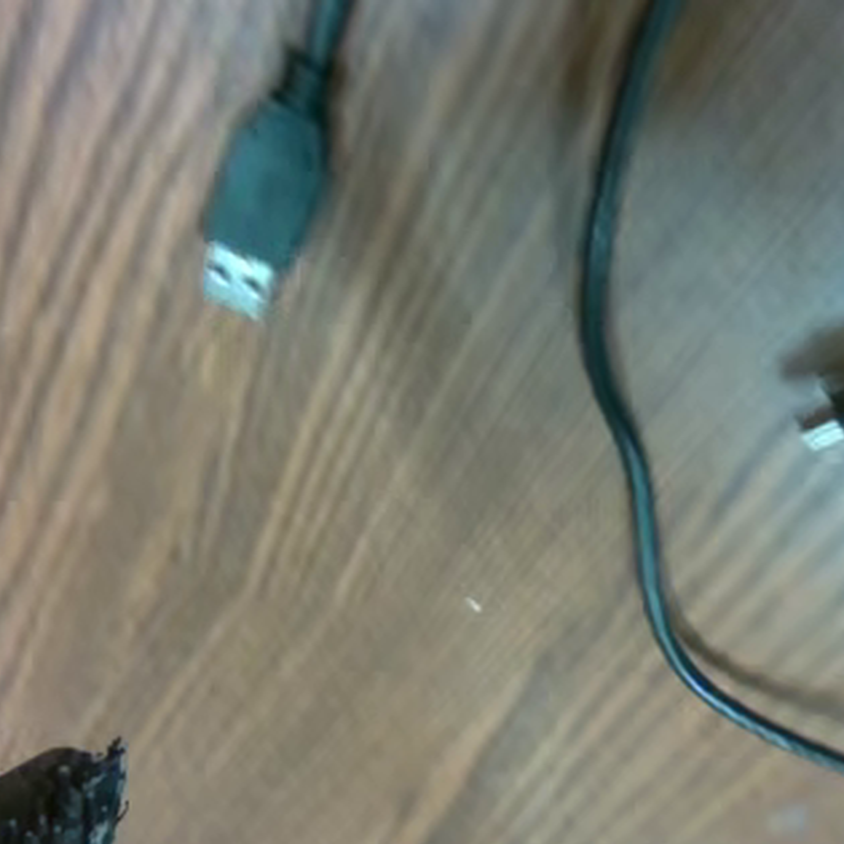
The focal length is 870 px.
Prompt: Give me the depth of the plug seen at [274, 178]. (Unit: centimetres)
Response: 14.3 cm.

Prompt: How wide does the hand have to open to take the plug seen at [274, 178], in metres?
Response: 0.017 m.

